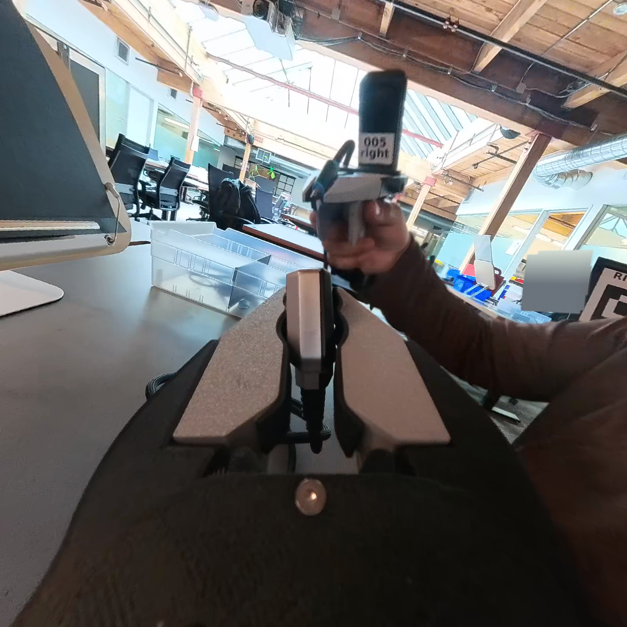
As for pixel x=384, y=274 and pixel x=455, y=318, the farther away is pixel x=455, y=318.
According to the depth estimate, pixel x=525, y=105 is 330.9 cm from the camera.
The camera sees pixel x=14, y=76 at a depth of 23.8 cm.
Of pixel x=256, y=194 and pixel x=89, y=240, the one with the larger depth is pixel x=256, y=194.
